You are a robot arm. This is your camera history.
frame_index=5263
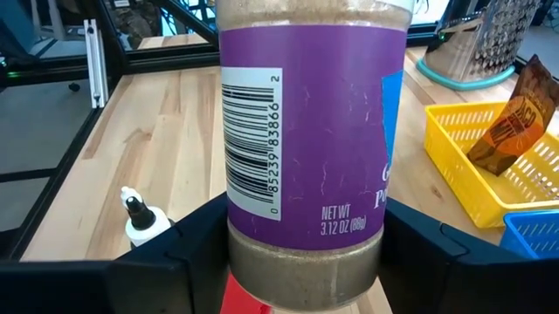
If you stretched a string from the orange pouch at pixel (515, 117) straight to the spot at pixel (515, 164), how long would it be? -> 6.3 centimetres
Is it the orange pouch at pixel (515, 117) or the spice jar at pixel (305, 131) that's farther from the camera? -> The orange pouch
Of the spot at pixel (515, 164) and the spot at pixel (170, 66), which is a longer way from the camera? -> The spot at pixel (170, 66)
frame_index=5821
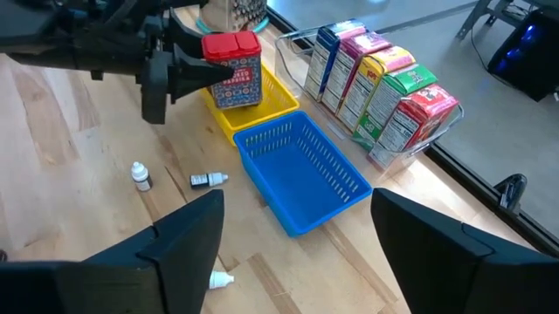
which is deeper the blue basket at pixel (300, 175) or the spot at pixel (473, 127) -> The spot at pixel (473, 127)
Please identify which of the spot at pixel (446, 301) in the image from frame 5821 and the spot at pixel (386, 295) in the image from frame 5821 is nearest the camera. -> The spot at pixel (446, 301) in the image from frame 5821
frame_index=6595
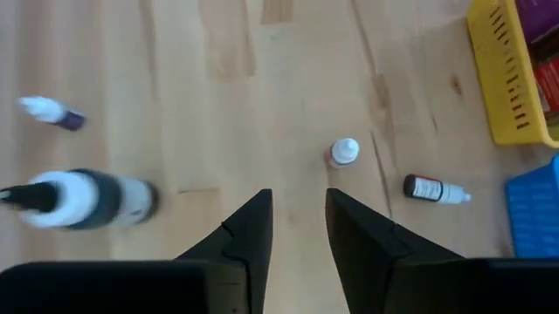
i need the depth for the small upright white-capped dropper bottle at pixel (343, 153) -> 19.9 centimetres
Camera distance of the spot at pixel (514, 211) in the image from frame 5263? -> 23.4 centimetres
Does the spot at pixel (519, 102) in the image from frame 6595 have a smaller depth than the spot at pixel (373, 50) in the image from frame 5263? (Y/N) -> N
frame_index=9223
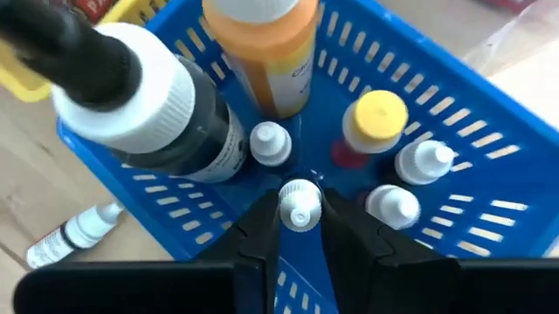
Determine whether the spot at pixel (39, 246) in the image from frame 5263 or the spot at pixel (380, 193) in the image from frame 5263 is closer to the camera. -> The spot at pixel (380, 193) in the image from frame 5263
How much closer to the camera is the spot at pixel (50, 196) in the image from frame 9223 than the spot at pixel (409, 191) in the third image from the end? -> 25.7 centimetres
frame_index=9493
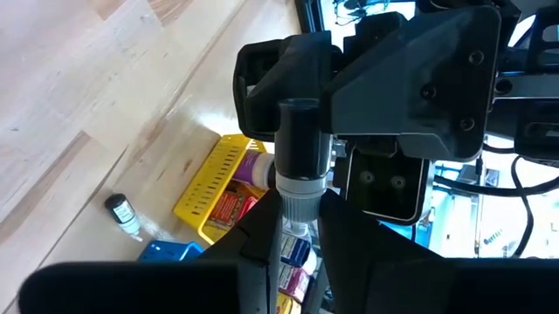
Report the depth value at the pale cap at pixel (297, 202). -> 9.1 centimetres
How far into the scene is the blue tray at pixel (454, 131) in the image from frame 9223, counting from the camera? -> 11.7 centimetres
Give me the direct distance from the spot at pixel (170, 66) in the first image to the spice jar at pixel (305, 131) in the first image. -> 56.7 centimetres
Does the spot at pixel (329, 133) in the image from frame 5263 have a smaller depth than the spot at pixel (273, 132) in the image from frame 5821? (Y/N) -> Y
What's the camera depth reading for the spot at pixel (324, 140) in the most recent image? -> 8.5 centimetres
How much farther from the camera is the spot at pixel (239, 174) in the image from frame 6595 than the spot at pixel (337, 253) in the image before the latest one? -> 15.1 centimetres
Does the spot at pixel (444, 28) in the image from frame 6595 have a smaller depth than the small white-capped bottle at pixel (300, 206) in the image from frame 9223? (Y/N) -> N
